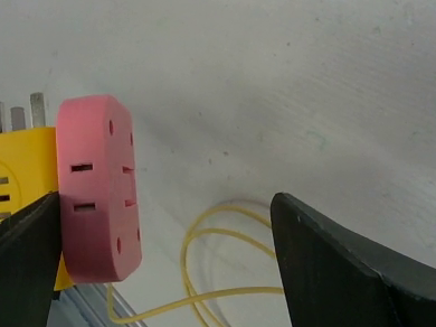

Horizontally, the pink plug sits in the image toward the left.
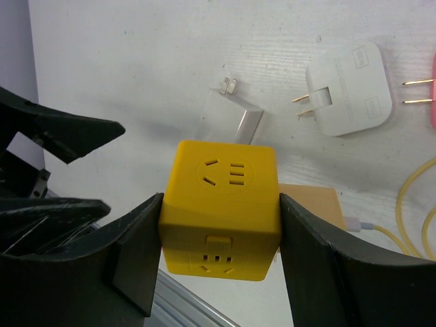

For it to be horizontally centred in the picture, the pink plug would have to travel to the left.
